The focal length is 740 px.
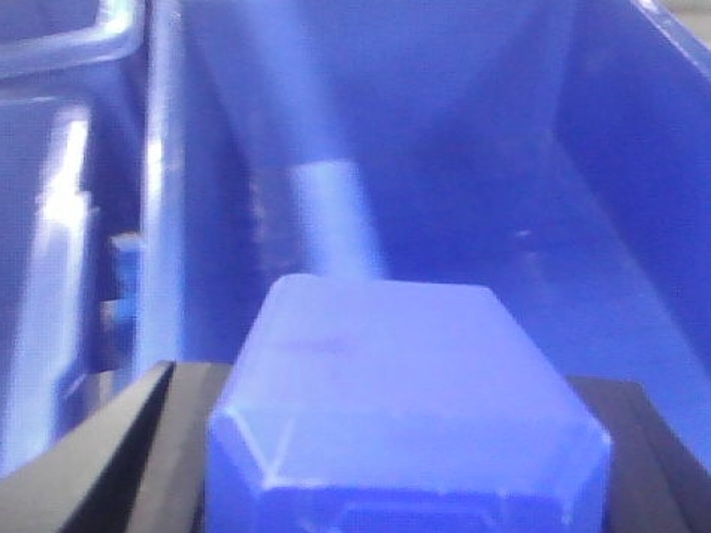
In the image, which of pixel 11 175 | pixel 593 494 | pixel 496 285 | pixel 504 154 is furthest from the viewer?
pixel 504 154

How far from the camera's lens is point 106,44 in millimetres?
469

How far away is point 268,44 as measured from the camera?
0.588 metres

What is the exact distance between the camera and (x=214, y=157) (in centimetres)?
54.2

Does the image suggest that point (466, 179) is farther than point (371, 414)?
Yes

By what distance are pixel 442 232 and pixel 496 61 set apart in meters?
0.159

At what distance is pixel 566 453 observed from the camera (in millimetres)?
75

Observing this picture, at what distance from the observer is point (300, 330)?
0.350 feet

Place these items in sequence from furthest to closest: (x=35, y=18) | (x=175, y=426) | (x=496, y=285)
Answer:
(x=35, y=18), (x=496, y=285), (x=175, y=426)

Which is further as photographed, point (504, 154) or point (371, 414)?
point (504, 154)

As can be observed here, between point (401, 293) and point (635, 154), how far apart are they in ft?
1.507

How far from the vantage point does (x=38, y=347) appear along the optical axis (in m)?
0.323

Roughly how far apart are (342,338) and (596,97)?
540mm

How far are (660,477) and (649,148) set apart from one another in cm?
47.8

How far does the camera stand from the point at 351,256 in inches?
23.02

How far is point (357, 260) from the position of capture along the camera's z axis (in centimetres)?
58.0

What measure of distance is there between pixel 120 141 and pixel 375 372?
1.526ft

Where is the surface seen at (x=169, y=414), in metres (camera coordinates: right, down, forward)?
(-0.025, 0.020, 0.101)

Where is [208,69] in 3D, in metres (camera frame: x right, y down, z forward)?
(-0.117, -0.157, 0.592)

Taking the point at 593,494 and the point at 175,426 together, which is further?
the point at 175,426

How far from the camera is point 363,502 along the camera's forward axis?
6.9cm

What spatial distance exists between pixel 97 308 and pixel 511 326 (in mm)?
316

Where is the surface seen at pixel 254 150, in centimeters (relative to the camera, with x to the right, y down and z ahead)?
(-8.8, -10.2, 64.7)
